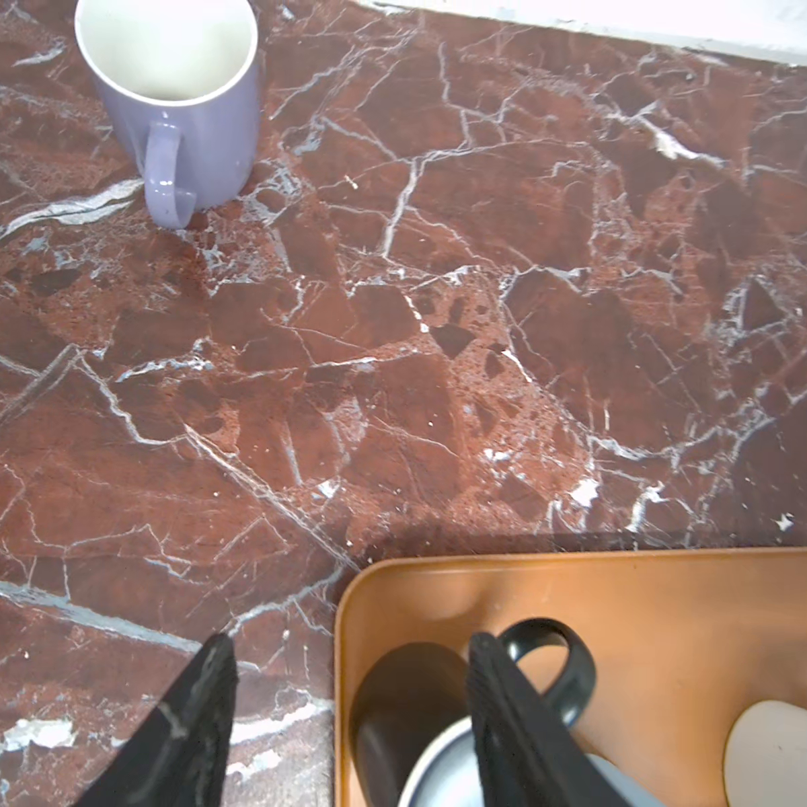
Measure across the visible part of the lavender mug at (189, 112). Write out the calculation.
True size ≈ 7.7 cm
Edge pixels: (109, 114), (260, 111)
Apparent size = √((260 − 109)² + (114 − 111)²) = 151 px
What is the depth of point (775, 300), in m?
0.37
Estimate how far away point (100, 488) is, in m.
0.26
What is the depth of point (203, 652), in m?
0.09
